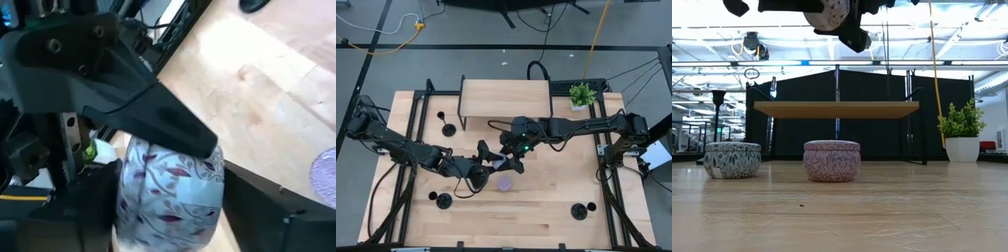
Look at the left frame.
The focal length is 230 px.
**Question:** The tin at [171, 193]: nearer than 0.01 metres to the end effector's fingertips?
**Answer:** No.

